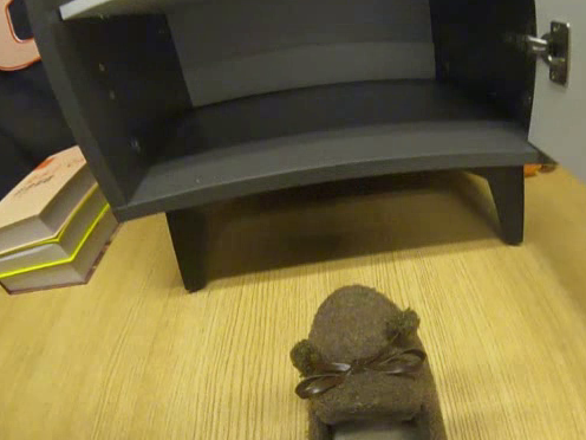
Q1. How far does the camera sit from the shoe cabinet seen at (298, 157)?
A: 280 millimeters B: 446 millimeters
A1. A: 280 millimeters

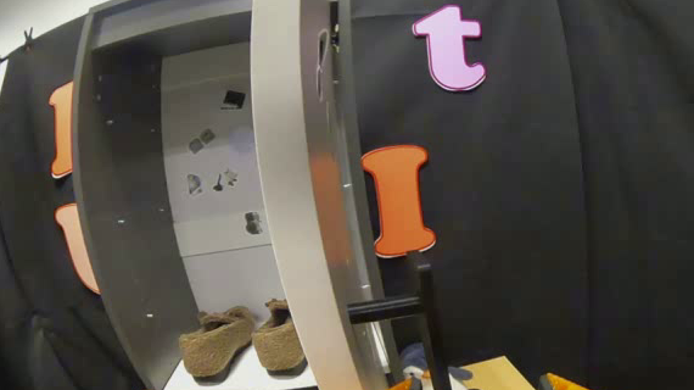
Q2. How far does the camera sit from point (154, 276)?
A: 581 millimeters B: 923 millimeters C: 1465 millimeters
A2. A: 581 millimeters

